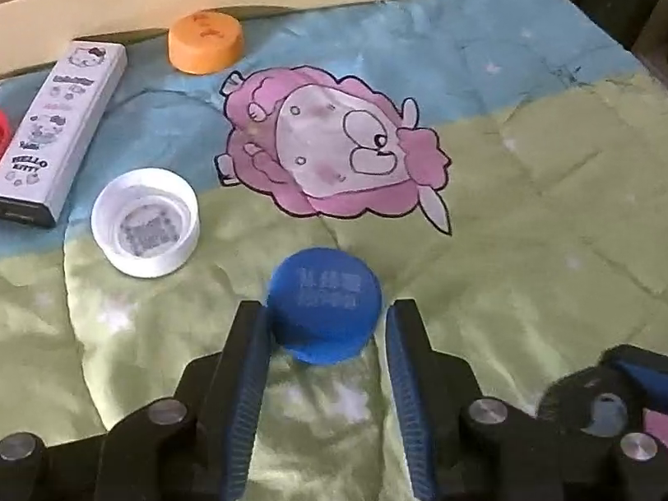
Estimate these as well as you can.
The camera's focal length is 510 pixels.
What's nearer the camera in this picture, the orange cap at pixel x=206, y=42 or the blue cap at pixel x=326, y=299? Use a full sentence.
Answer: In the comparison between the orange cap at pixel x=206, y=42 and the blue cap at pixel x=326, y=299, the closer to the camera is the blue cap.
What's the blue cap at pixel x=326, y=299's width? Use a full sentence.
Answer: The real-world width of the blue cap at pixel x=326, y=299 is close to 28 mm.
